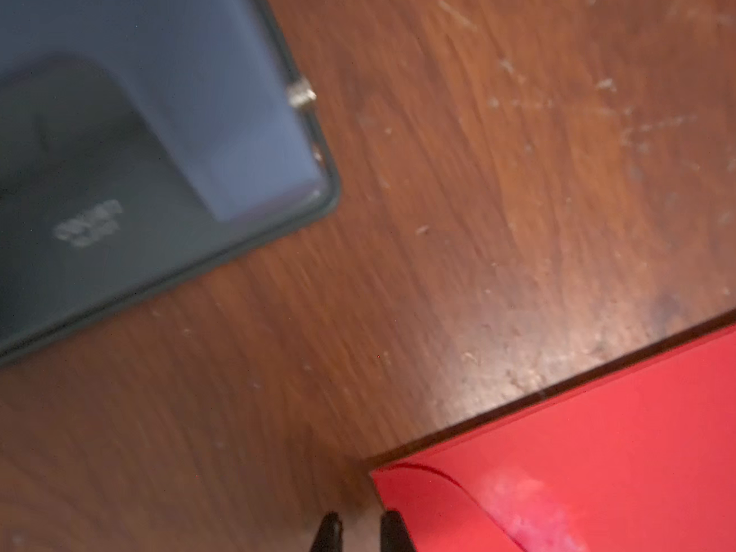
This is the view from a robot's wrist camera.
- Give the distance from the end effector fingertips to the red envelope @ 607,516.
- It's 2.8 inches.
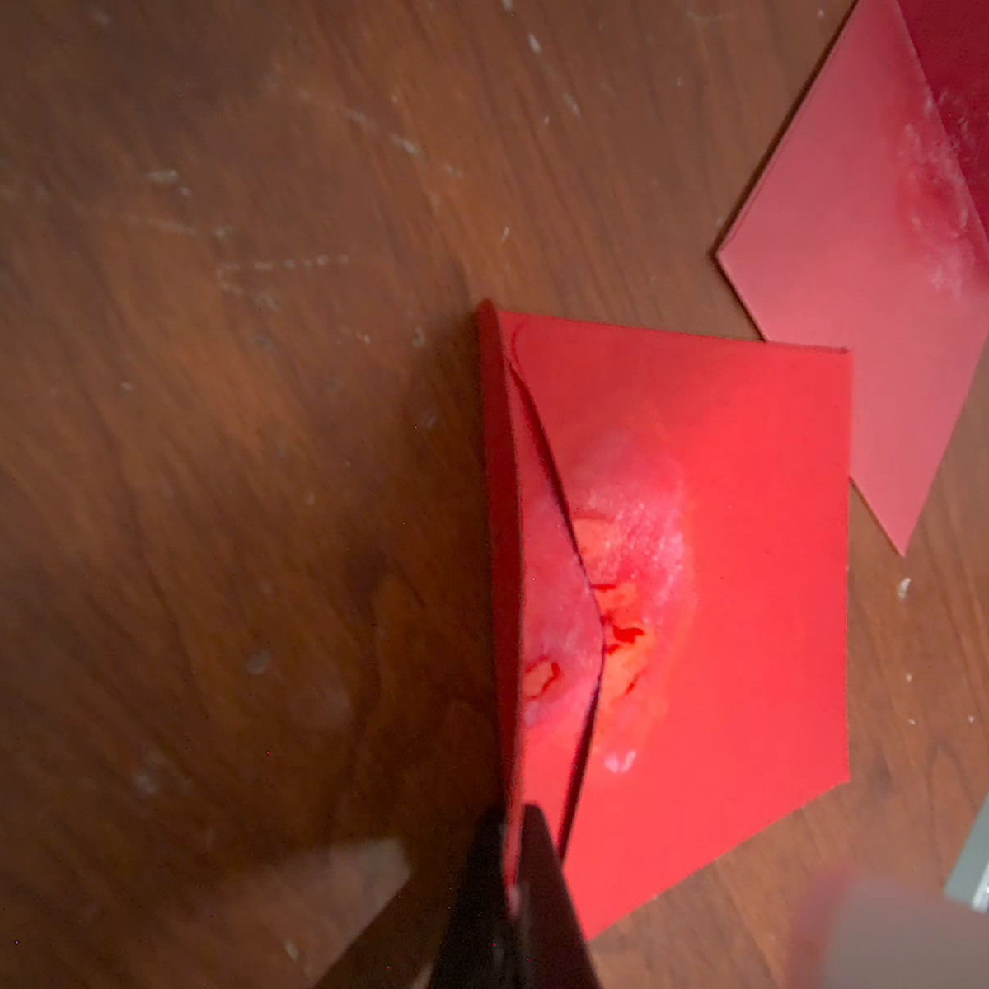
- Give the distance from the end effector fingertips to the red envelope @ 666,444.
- It's 2.7 inches.
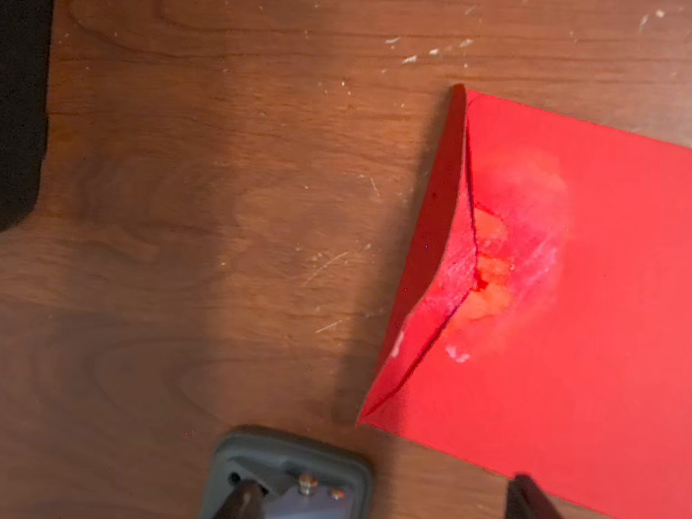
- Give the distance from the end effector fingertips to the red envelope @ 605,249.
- It's 5.1 inches.
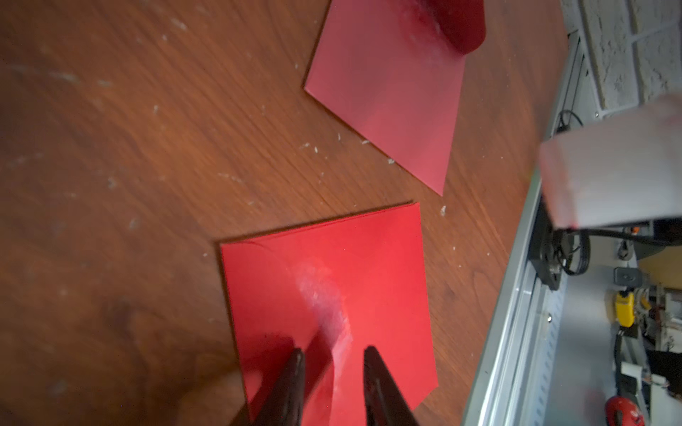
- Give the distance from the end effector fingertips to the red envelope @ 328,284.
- It's 1.0 inches.
